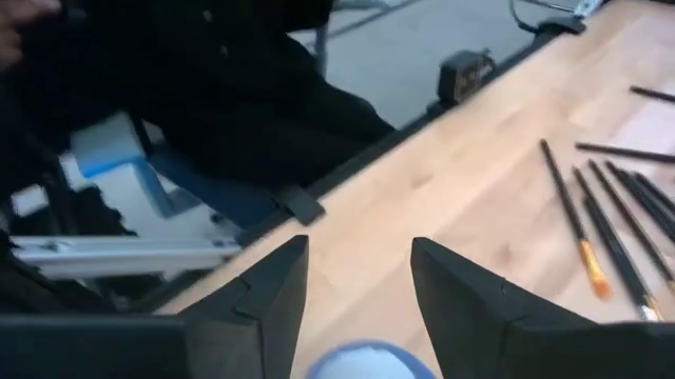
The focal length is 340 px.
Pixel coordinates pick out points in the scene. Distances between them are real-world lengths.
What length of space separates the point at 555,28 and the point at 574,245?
402 millimetres

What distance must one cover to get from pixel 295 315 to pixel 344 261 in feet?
0.672

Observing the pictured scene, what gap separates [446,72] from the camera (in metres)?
0.384

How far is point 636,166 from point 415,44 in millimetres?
2156

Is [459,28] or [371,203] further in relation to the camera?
[459,28]

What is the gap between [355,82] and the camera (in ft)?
6.602

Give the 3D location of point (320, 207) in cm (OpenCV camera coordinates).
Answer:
(-1.4, 1.5, 32.3)

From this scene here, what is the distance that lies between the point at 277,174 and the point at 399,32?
6.766 feet

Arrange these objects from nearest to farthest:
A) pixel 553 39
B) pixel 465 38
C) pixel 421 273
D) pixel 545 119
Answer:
pixel 421 273 < pixel 545 119 < pixel 553 39 < pixel 465 38

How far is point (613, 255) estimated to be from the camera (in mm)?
264

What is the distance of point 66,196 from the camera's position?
356 mm

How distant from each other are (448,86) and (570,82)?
0.548 ft

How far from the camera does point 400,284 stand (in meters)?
0.269

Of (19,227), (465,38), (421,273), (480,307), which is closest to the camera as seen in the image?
(480,307)

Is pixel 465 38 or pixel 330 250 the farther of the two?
pixel 465 38

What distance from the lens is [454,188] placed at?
32.8cm

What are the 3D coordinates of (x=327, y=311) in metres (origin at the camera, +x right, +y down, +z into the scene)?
(-0.006, 0.091, 0.260)

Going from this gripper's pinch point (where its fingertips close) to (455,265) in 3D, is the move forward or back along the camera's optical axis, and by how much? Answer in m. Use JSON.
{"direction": "back", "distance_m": 0.026}

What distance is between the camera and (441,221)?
305 millimetres

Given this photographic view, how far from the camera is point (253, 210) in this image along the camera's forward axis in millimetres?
755

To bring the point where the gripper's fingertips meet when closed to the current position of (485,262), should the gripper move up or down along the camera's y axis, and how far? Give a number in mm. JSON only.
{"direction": "down", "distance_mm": 38}

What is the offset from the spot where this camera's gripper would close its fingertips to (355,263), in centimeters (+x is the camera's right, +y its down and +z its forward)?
(0.7, 4.1, 17.7)

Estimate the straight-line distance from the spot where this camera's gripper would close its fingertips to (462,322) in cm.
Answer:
4.0

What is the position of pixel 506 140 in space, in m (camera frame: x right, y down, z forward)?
(0.185, -0.055, 0.365)

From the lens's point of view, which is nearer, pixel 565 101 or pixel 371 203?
pixel 371 203

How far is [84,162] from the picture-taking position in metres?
0.530

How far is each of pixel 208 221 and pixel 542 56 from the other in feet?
2.812
